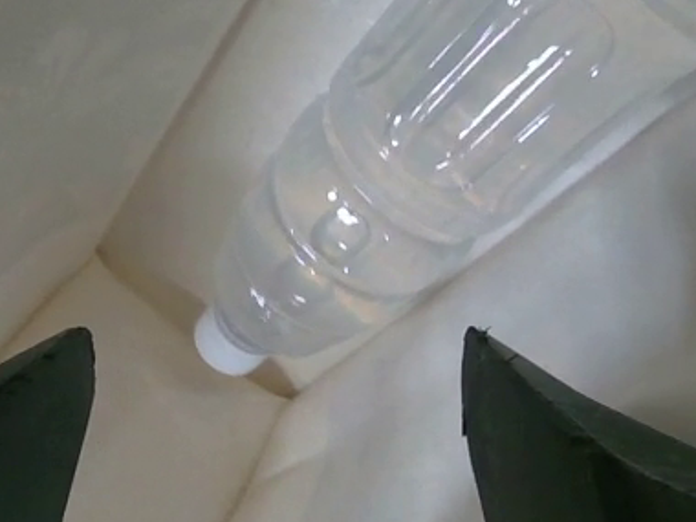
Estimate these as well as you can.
more distant: the spot at <259, 116> or the spot at <402, 251>: The spot at <259, 116>.
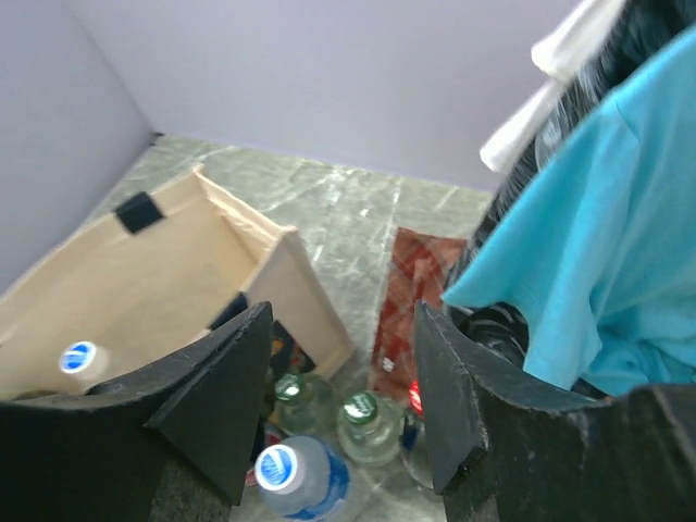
more distant: the spot at <160, 367> or the spot at <182, 326>: The spot at <182, 326>.
